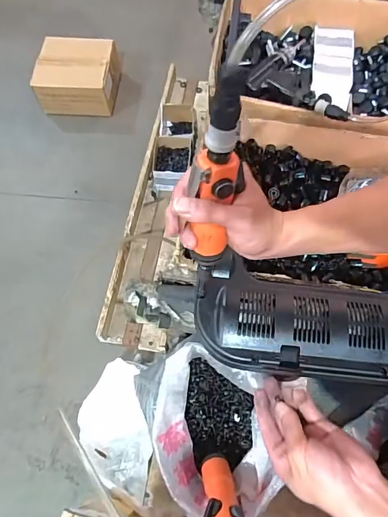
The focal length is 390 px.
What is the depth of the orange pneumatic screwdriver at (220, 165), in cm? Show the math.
Edge pixels: (242, 68), (196, 262)
Real size across the view ≈ 18.0 cm
Size in pixels = √((242 − 196)² + (262 − 68)²) = 199 px
Distance from the camera = focal length × real size ÷ size in pixels = 390 × 18.0 ÷ 199 = 35.3 cm
